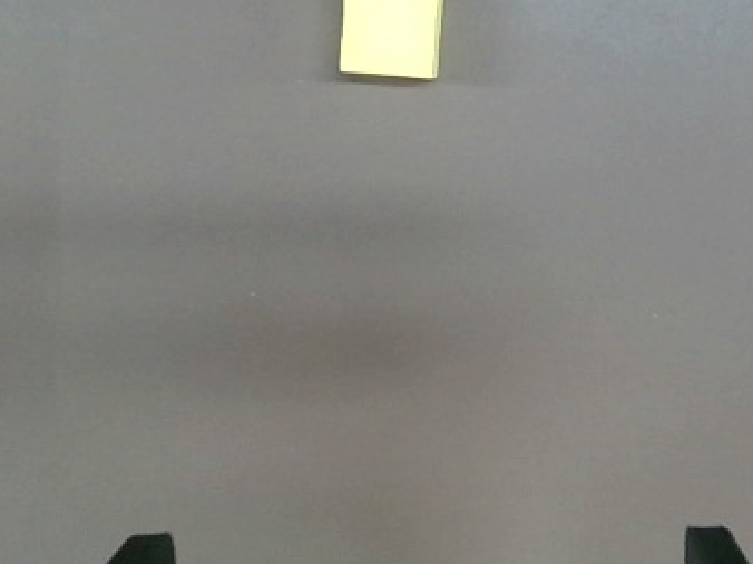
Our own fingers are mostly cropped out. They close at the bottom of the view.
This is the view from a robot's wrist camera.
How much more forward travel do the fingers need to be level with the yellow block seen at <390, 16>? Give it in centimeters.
About 41.7 cm along the axis.
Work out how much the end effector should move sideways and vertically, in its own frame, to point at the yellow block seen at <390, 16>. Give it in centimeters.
You'd move 4.9 cm left and 15.2 cm up.
